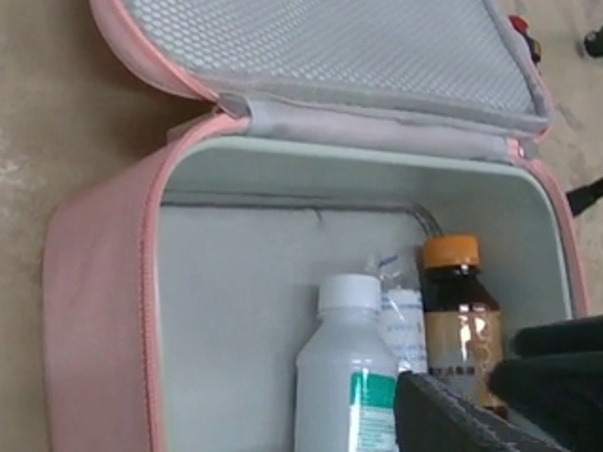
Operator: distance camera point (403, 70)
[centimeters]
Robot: Close to 32.1 cm.
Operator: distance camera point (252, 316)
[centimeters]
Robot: Close to 34.6 cm.
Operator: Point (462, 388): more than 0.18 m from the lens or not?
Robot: yes
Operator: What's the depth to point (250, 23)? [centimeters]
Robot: It's roughly 27.7 cm from the lens.
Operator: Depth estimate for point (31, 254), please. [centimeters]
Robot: Maybe 27.8 cm.
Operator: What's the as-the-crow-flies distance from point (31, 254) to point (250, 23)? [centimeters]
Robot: Roughly 12.1 cm in a straight line.
